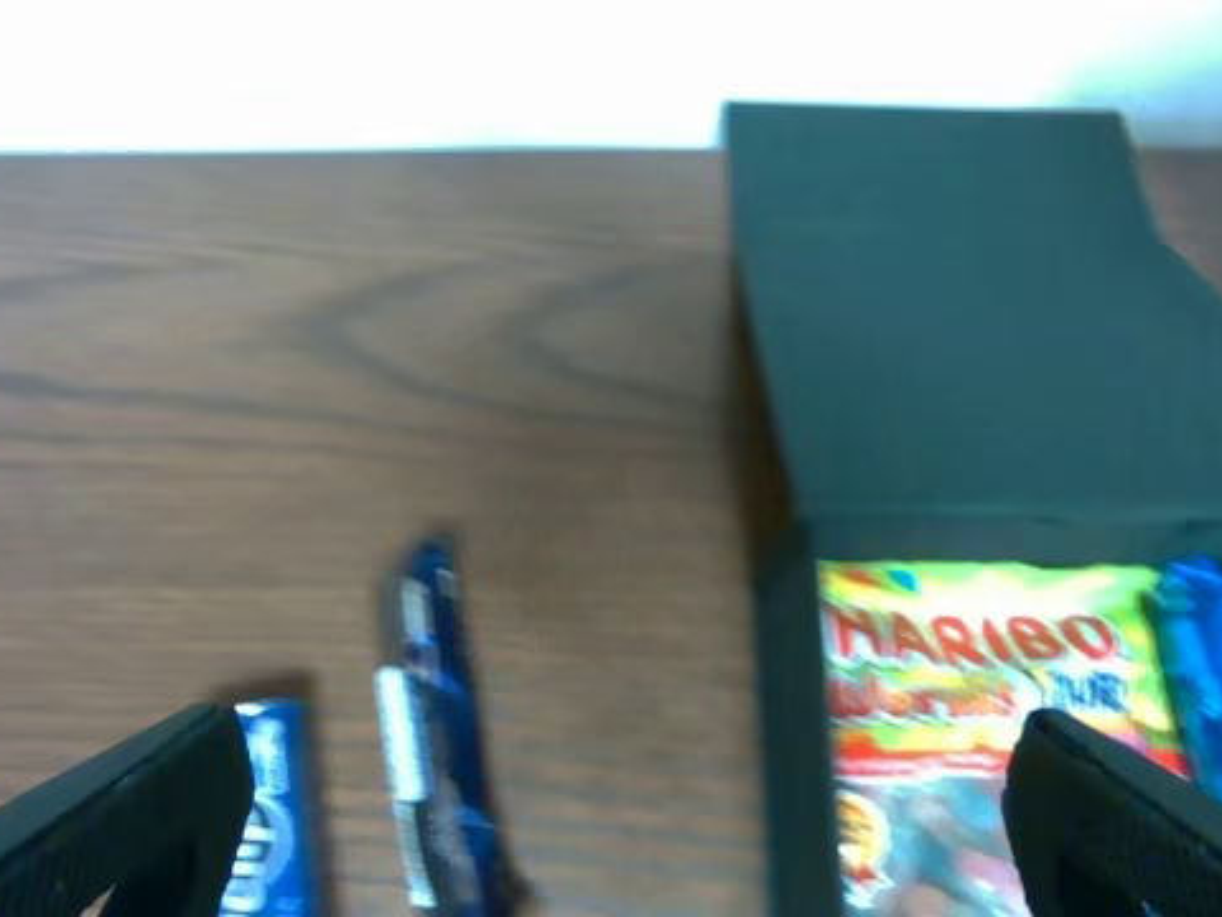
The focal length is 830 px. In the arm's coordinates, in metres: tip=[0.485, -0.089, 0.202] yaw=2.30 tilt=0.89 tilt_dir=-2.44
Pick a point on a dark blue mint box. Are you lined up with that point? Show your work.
Dark blue mint box: pixel (1027, 406)
Spot straight below the gripper: (592, 810)
Gap right in the image ≈ 0.144 m
Gap up in the image ≈ 0.126 m
Image right, in the arm's axes = (cos(yaw), sin(yaw)) = (cos(2.30), sin(2.30)) = (-0.666, 0.746)
Image up, in the arm's axes = (-sin(yaw), cos(yaw)) = (-0.746, -0.666)
Move = gap right · image right + gap up · image up = 0.144 · (-0.666, 0.746) + 0.126 · (-0.746, -0.666) = (-0.190, 0.024) m
New position = tip + move = (0.485, -0.089) + (-0.190, 0.024) = (0.295, -0.065) m
Distance to move = √((-0.190)² + 0.024²) = 0.192 m
Lined up (within 0.02 m)? 0.192 ≥ 0.02, so no
